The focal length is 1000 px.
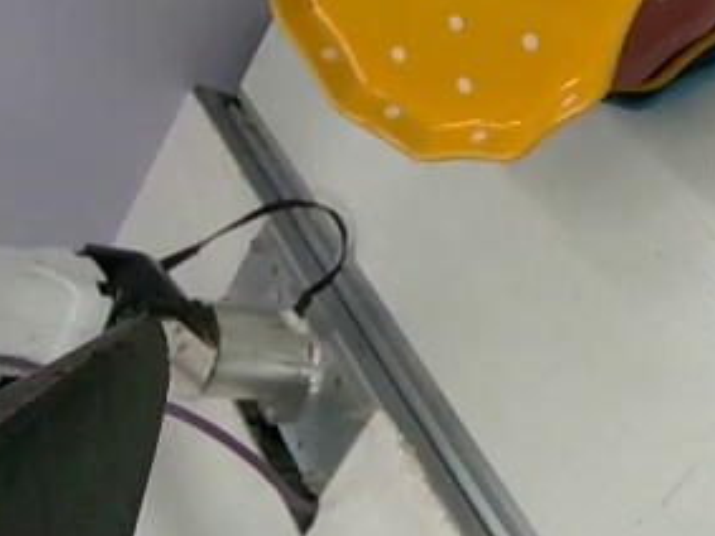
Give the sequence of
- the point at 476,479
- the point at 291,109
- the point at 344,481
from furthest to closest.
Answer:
the point at 291,109 > the point at 344,481 > the point at 476,479

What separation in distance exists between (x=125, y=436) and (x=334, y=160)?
60.1 centimetres

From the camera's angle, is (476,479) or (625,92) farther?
(476,479)

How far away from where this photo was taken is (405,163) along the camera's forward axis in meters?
0.663

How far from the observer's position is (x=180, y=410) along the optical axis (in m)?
0.827

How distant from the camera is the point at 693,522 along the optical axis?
0.464m

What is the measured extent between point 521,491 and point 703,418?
0.413ft

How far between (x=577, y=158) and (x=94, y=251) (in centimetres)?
30.2

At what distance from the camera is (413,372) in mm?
633

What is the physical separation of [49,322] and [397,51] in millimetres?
275

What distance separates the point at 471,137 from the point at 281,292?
0.341m

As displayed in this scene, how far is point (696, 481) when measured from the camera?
0.464 meters

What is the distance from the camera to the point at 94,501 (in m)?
0.127

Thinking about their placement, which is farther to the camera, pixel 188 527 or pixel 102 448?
pixel 188 527

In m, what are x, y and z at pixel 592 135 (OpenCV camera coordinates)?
(0.130, -0.073, 0.535)

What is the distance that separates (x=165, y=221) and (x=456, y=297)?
1.246ft

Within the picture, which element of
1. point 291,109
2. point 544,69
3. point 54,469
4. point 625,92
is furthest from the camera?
point 291,109

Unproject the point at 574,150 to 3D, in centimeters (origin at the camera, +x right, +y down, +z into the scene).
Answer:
(12.2, -6.6, 54.5)

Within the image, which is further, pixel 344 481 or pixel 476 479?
pixel 344 481

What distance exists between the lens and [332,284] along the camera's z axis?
2.309 feet

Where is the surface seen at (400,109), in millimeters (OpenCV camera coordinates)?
(20, -72, 446)

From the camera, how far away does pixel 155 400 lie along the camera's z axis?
0.495ft

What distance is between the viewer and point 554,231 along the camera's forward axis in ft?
1.807
